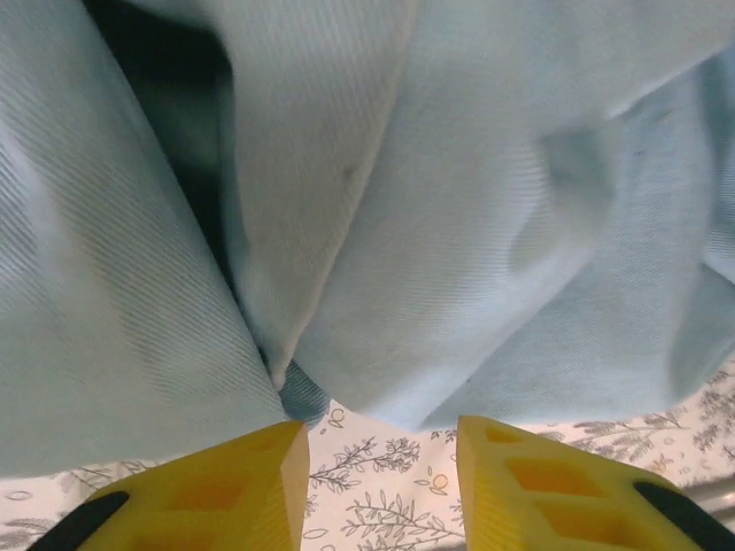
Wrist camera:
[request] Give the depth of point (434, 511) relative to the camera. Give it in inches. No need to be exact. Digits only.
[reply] 9
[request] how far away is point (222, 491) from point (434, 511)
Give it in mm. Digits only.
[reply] 177
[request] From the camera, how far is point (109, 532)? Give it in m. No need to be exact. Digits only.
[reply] 0.06
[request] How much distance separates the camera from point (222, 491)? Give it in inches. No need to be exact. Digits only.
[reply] 3
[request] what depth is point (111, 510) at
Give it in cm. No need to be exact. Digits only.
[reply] 6
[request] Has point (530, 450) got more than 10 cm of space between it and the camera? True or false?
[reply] False
